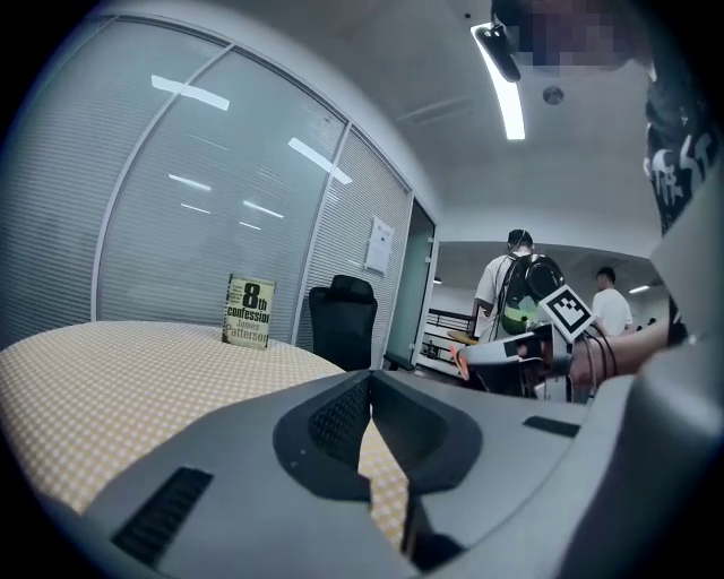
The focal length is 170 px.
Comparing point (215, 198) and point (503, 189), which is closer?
point (215, 198)

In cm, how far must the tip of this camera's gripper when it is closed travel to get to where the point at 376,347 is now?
170.2

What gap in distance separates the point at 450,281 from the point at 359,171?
3.48 meters

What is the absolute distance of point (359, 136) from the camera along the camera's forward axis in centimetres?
119.7

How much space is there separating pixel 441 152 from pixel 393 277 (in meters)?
2.36

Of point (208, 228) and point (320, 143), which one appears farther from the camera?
point (320, 143)

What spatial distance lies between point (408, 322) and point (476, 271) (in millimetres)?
2316

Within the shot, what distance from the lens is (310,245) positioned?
1.04 m

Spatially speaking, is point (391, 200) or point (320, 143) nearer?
point (320, 143)

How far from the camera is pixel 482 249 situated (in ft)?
8.27

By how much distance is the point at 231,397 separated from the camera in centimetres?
27.3

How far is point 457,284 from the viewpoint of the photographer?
12.418 ft

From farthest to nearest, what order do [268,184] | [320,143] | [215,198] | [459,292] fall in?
[459,292], [320,143], [268,184], [215,198]

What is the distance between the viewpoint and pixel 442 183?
8.539ft

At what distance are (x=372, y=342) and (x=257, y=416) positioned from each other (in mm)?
1679

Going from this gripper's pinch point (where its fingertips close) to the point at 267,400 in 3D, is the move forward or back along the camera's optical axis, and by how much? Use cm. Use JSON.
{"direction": "back", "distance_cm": 4.6}

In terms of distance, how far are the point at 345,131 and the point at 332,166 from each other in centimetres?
38.5

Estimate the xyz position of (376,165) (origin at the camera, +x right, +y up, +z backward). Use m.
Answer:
(0.118, 1.170, -1.411)

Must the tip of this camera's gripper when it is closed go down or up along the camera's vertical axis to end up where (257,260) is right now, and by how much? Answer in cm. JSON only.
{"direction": "up", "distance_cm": 20.7}

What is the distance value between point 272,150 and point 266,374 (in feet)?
3.68

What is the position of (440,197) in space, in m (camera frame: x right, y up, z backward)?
(1.305, 1.564, -2.563)

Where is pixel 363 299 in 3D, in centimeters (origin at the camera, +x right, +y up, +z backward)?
(0.0, -7.0, -119.7)

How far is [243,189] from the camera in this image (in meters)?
0.70

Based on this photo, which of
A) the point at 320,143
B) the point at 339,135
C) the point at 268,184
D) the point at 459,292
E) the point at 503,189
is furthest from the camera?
the point at 459,292

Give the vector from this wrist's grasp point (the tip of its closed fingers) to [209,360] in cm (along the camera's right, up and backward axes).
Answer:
(-44.6, -14.9, -26.0)

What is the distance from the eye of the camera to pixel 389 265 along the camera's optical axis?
172.4 cm

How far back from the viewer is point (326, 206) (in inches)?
43.21
